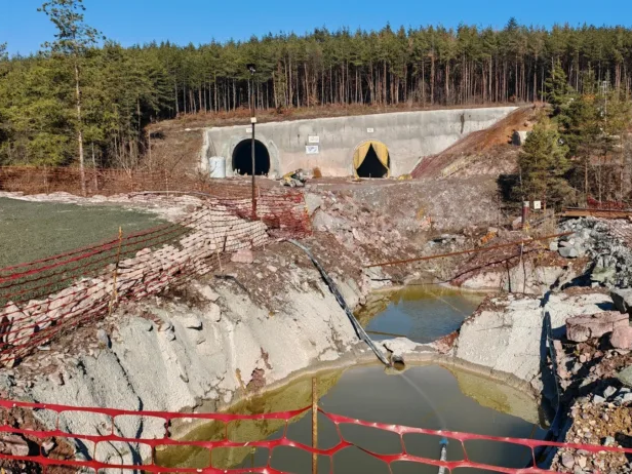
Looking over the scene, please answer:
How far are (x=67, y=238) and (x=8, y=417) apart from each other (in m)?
9.07

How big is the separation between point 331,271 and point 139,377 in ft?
35.3

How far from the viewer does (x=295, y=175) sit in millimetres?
38370

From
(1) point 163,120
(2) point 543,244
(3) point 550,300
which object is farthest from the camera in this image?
(1) point 163,120

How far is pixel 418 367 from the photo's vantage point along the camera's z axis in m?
15.5

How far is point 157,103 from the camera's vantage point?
65809mm

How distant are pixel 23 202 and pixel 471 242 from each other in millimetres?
22269

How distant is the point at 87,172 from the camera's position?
1246 inches

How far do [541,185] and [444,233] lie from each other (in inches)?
245

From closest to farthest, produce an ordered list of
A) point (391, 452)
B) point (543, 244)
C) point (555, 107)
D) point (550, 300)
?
point (391, 452), point (550, 300), point (543, 244), point (555, 107)

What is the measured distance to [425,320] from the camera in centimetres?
2000

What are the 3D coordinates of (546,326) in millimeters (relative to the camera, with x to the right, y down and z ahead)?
(6712, 2616, 14856)

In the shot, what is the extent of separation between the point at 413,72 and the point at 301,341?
6150 centimetres

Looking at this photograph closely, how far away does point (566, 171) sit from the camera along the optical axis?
33.8 metres

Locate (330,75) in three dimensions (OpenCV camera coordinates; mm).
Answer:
(2109, -22522, 72548)

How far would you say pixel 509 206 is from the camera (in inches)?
1239

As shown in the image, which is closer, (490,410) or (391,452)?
(391,452)

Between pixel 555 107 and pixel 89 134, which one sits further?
pixel 555 107

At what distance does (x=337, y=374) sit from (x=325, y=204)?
15.2 m

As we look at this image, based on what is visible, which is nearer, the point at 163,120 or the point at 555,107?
the point at 555,107

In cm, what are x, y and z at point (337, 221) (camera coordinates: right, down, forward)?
(111, -83, 2712)

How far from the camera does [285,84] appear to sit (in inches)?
2822

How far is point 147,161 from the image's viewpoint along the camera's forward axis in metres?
42.4
